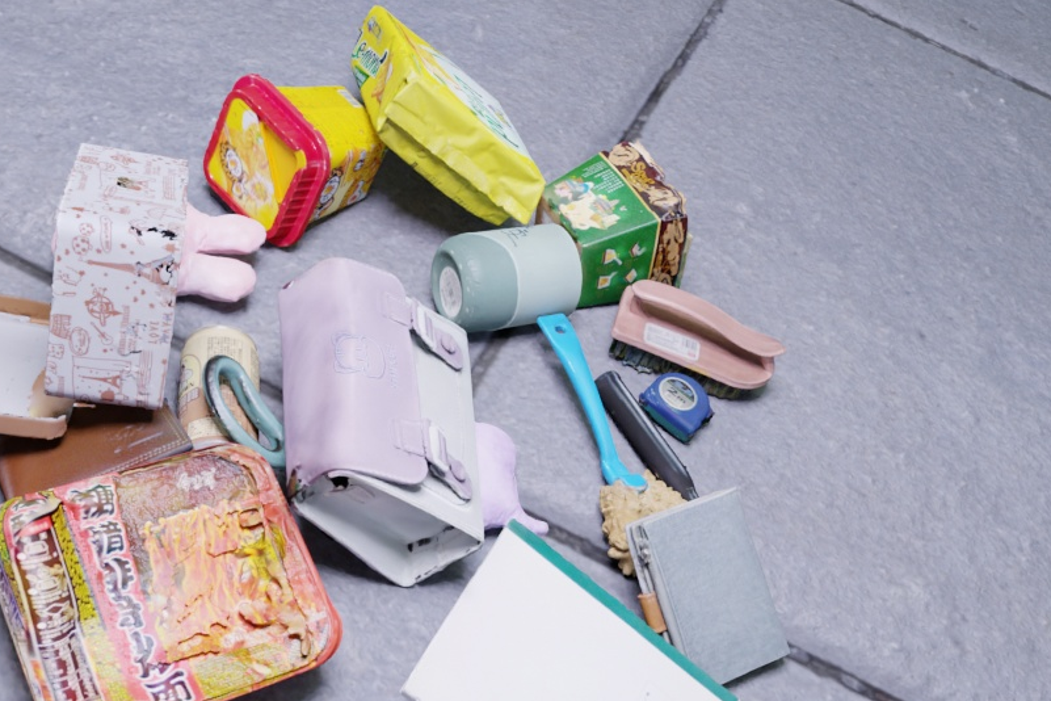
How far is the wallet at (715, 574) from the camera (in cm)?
87.3
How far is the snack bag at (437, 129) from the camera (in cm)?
106.4
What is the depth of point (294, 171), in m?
0.971
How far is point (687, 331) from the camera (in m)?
1.003
